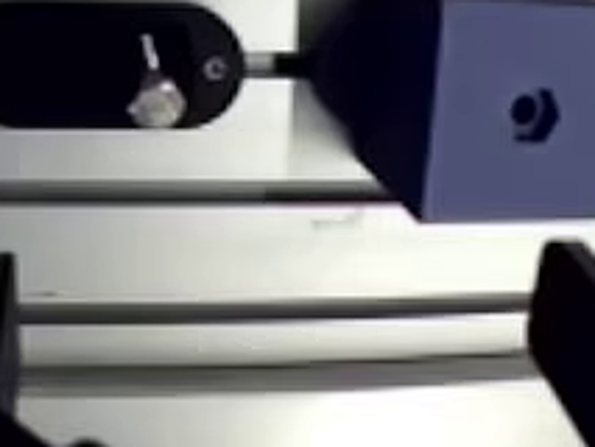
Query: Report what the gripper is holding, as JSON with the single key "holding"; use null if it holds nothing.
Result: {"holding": null}
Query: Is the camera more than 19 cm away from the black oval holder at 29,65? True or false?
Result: True.
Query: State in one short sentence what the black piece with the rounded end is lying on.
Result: The black piece with the rounded end is lying on a pale, grooved surface.
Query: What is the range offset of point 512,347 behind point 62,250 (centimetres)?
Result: 6.8 cm.
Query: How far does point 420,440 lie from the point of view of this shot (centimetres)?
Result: 46.5 cm.
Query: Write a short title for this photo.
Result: Gripper above a grooved metal surface
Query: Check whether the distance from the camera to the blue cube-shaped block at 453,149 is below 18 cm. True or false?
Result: False.
